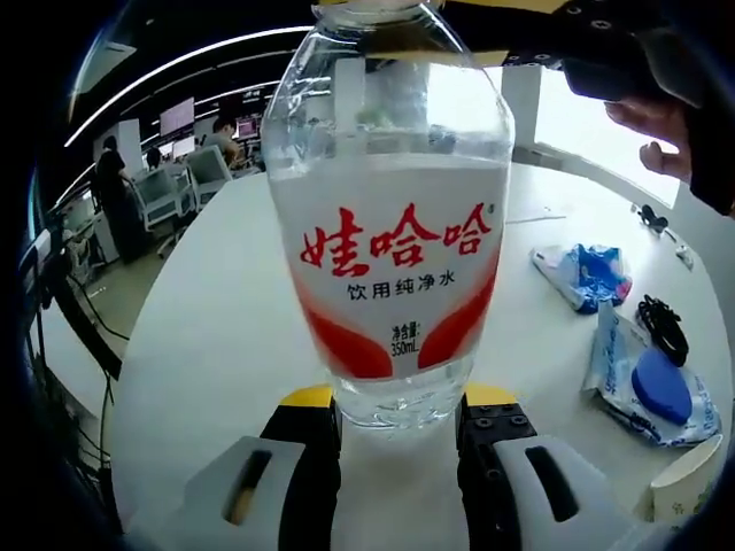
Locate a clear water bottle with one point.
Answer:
[388,218]

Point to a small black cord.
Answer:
(663, 324)

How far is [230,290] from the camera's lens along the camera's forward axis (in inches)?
7.96

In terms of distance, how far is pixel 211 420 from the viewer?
0.340 ft

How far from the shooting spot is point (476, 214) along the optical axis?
5.0 centimetres

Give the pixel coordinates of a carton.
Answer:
[690, 488]

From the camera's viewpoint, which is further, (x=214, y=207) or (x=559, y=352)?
(x=214, y=207)

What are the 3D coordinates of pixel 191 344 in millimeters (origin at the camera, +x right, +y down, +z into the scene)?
(-166, 52, 147)

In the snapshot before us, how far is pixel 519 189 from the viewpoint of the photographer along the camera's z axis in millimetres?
527

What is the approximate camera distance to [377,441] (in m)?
0.110

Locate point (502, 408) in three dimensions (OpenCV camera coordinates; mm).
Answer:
(43, 48, 77)

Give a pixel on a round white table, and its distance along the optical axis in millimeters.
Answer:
(218, 333), 160 millimeters

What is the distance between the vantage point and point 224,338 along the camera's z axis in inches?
6.19

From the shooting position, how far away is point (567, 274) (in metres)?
0.198

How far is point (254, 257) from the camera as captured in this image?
249 mm

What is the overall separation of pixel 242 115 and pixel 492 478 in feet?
10.968

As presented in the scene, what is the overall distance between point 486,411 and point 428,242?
6.8 centimetres

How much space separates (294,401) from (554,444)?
0.318 ft

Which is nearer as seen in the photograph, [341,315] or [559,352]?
[341,315]

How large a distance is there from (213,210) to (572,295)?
61.5 cm

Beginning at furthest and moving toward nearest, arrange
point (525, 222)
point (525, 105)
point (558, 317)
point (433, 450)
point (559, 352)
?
point (525, 105), point (525, 222), point (558, 317), point (559, 352), point (433, 450)
